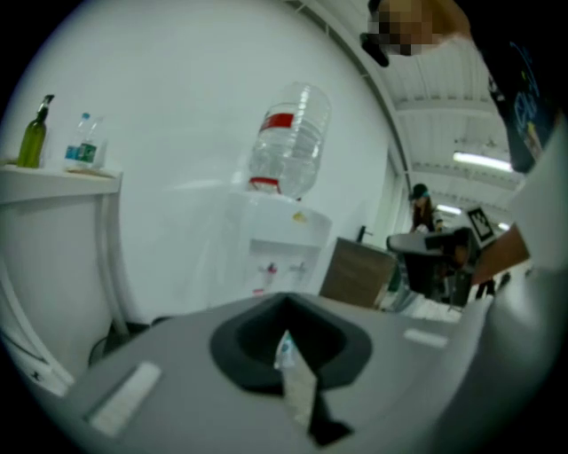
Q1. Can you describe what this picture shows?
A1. A fisheye view of a white room with a water cooler against the wall, bottles on a shelf to the left, a grey surface with a black recess in front, and people on the right.

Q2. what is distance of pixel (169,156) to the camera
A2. 380 millimetres

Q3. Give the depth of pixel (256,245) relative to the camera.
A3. 338 millimetres

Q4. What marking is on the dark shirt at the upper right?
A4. Light blue lettering or scribble

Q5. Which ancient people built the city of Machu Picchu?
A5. The Inca

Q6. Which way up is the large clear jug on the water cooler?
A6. Upside down

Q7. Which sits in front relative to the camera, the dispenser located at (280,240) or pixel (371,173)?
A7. the dispenser located at (280,240)

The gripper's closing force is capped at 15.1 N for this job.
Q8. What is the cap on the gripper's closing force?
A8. The closing force is capped at 15.1 N.

